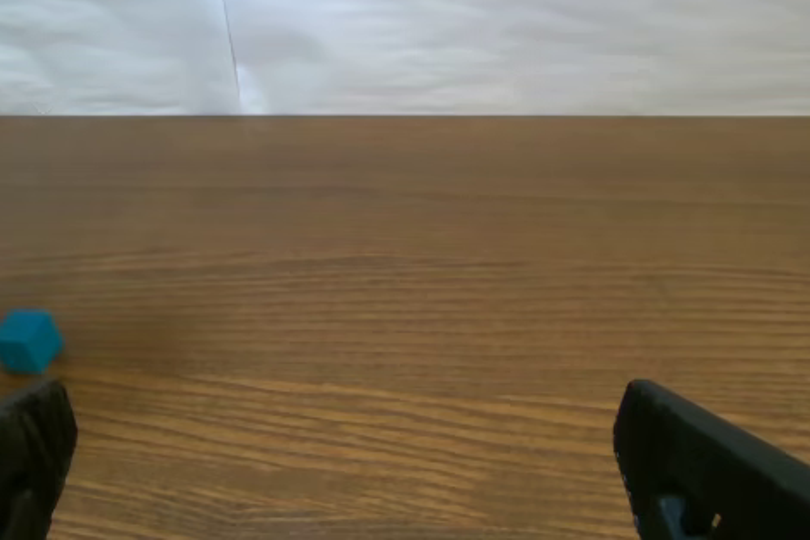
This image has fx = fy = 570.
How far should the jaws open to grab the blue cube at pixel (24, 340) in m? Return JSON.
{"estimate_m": 0.039}
